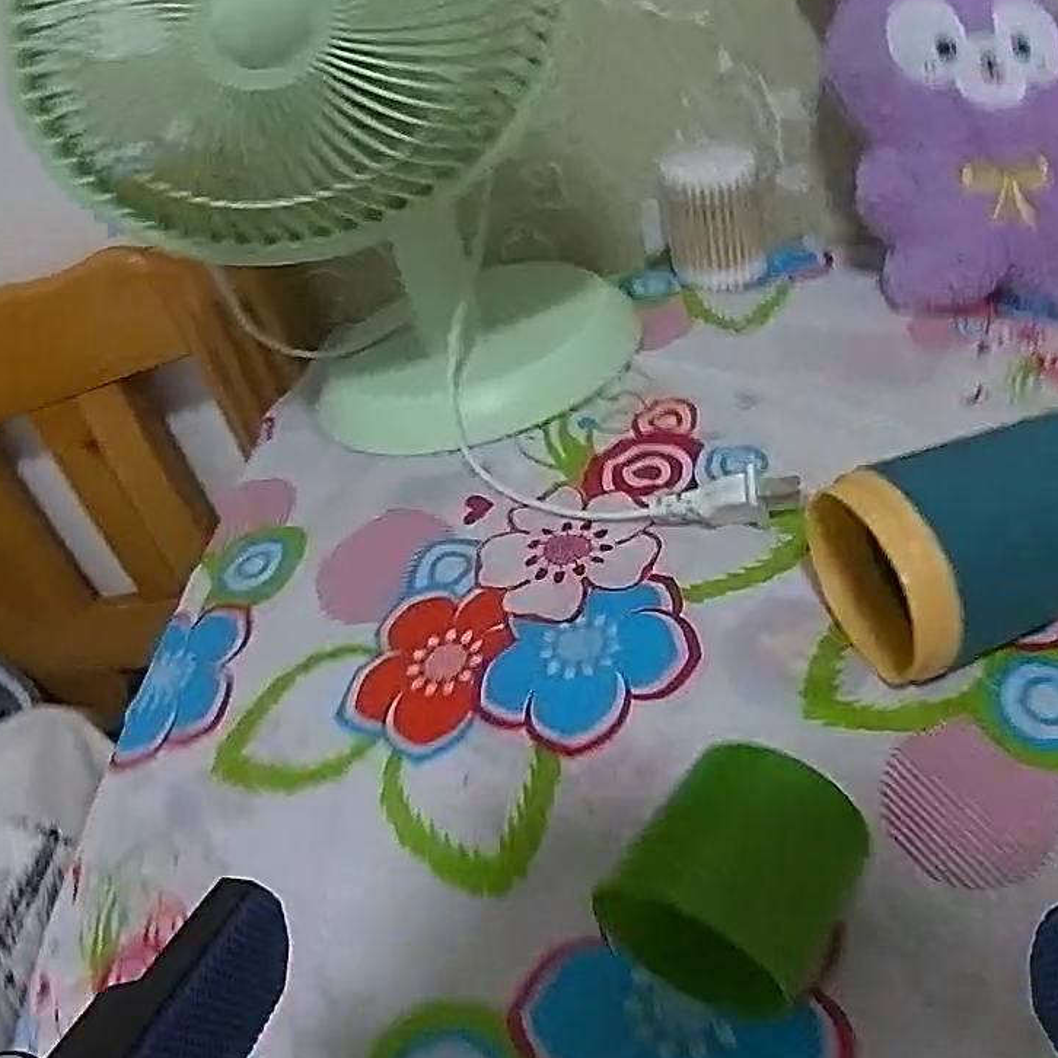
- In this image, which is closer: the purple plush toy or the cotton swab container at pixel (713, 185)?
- The purple plush toy.
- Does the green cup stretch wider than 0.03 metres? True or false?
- True.
